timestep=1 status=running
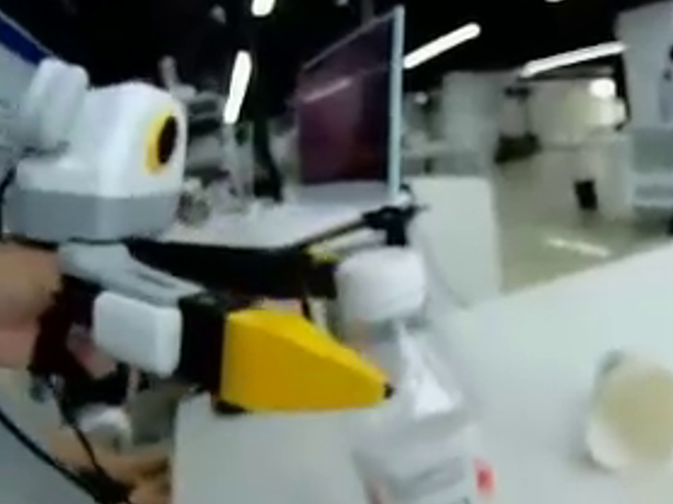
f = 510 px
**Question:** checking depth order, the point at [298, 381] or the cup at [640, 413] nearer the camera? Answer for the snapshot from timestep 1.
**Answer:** point at [298, 381]

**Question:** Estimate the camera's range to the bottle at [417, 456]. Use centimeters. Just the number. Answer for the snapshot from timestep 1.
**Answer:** 17.8

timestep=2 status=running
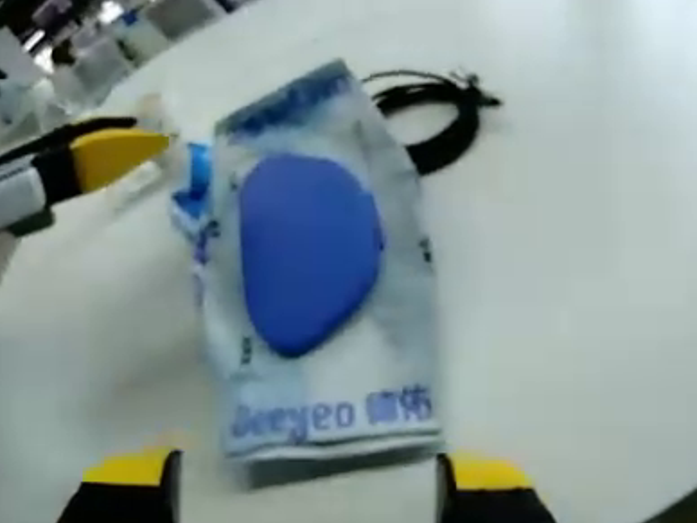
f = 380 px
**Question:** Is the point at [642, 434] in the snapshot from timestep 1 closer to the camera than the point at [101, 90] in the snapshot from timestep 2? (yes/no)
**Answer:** yes

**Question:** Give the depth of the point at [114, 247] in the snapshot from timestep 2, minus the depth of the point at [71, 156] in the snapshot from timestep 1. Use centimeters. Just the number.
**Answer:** 14.2

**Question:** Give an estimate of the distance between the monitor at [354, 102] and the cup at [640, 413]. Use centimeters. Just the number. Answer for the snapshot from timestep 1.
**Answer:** 55.9

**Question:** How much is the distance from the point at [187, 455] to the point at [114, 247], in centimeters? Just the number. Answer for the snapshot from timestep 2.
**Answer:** 24.7

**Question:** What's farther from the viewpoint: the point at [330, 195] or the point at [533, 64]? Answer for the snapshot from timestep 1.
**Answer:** point at [533, 64]

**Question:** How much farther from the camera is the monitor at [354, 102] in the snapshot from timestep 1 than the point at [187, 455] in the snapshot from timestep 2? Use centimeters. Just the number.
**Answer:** 52.2

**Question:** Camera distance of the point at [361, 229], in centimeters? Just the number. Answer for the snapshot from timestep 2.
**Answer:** 18.1

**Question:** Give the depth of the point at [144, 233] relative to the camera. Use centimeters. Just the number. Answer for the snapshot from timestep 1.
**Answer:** 22.5

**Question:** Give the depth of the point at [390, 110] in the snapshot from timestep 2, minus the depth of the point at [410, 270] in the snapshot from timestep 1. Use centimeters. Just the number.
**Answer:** 11.1

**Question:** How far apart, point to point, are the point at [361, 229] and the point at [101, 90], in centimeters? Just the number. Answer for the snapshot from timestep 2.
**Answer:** 306.9

